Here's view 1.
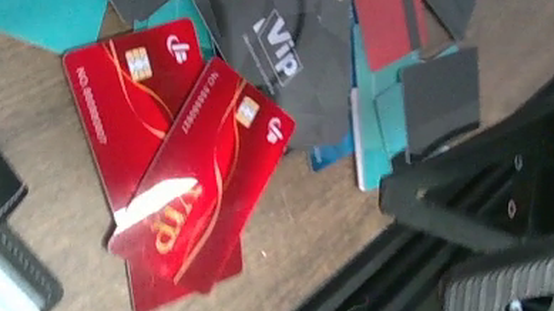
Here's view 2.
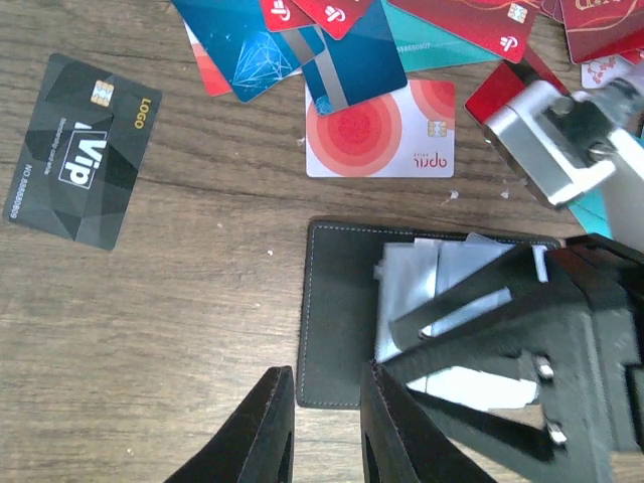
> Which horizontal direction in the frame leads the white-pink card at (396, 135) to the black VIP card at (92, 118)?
left
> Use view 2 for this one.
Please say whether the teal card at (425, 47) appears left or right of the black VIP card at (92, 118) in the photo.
right
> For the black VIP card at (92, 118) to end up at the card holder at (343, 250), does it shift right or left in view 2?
right
